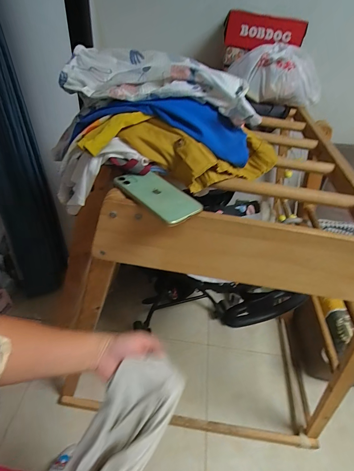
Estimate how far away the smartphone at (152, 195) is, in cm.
44.1
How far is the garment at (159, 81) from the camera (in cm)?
51.1
